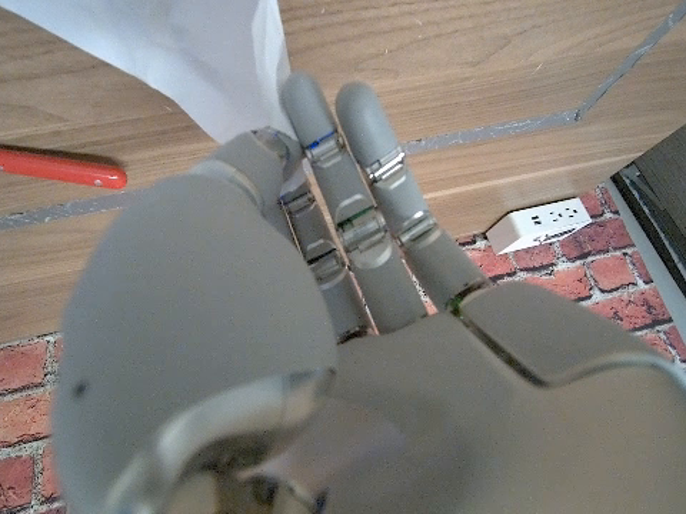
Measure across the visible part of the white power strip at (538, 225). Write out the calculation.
Physical span ~ 5.9 cm
Opposite edges: (534, 208), (542, 242)
Span in the image = sqrt((542 - 534)**2 + (242 - 208)**2) = 35 px
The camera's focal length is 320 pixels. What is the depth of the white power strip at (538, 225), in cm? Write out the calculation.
Depth = focal length * physical span / span in the image = 320 * 5.9 / 35 = 53.9 cm
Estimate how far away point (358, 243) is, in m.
0.114
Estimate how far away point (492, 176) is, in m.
0.412
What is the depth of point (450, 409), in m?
0.055
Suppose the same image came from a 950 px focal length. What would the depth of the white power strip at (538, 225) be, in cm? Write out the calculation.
Depth = focal length * physical span / span in the image = 950 * 5.9 / 35 = 160.1 cm
